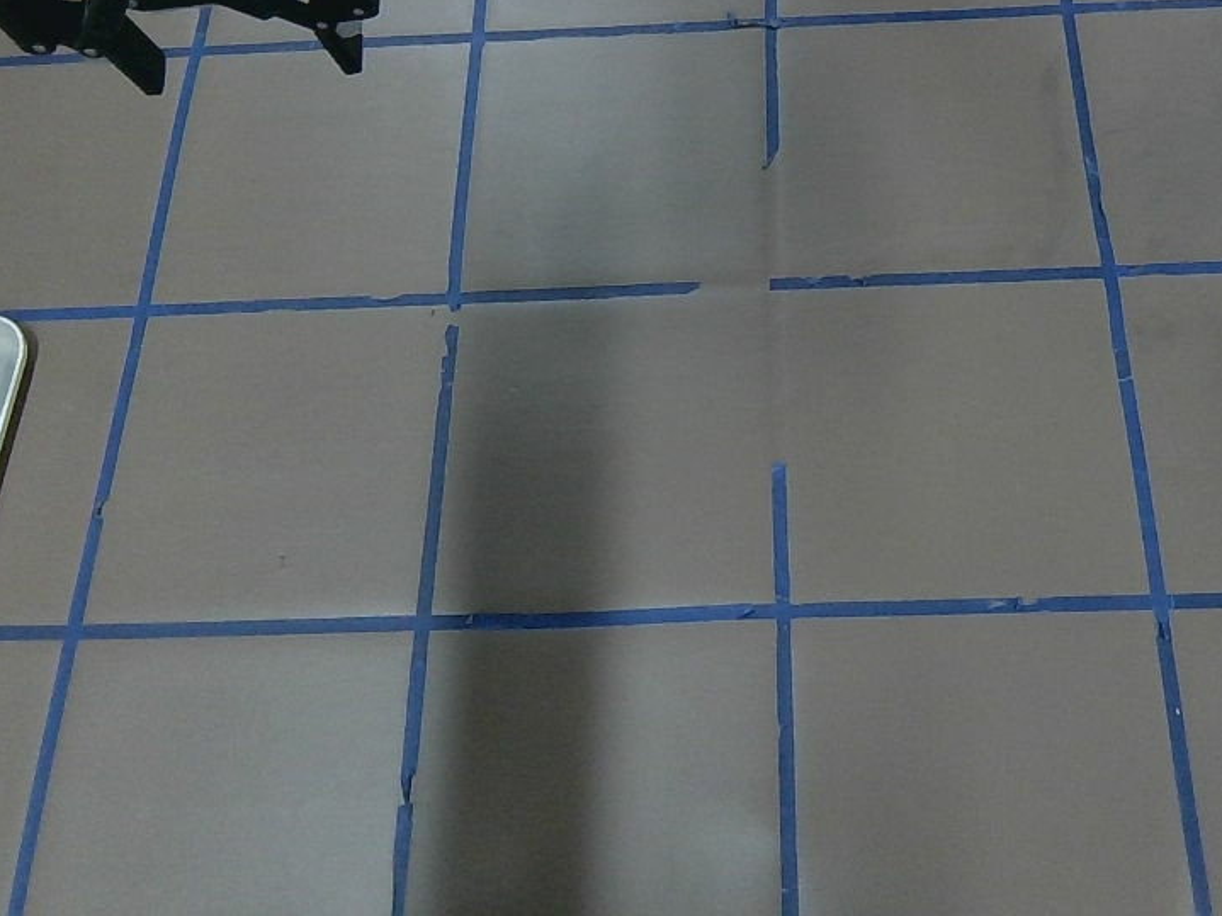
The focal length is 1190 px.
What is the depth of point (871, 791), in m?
0.738
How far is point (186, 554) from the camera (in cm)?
82.7
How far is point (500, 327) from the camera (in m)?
0.882
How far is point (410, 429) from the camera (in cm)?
85.4
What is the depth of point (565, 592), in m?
0.798
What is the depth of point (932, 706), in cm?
75.8
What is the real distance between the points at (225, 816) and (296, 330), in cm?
33.6
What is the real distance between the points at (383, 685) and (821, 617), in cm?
29.1
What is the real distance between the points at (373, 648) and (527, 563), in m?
0.115
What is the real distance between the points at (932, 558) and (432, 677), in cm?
33.9
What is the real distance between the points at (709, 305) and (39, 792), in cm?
54.1
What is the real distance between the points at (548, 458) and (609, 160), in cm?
24.6
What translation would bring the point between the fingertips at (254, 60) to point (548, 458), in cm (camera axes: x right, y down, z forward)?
8.4, 22.0, 29.5
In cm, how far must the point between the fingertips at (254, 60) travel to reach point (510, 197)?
38.9
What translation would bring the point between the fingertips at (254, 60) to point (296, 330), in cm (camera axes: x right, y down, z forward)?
-11.5, 13.1, 35.1
